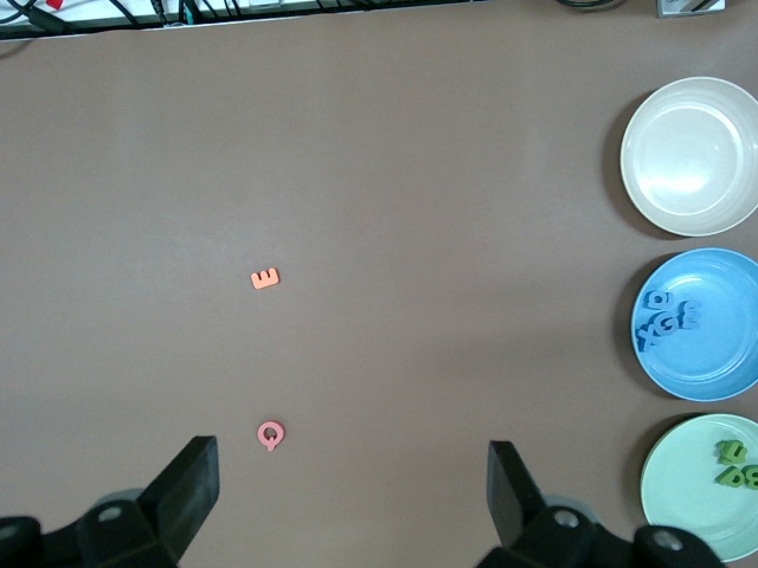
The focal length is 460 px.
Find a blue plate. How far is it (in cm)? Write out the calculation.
Pixel: (695, 308)
Endpoints: (694, 250), (694, 400)
Size in pixels = 400 - 250 = 150 px
Actual size: about 19.4 cm
Distance from the camera = focal length * actual size / size in pixels = 460 * 19.4 / 150 = 59.5 cm
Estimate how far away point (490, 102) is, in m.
0.587
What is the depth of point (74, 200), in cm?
58.5
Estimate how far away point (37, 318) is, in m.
0.592
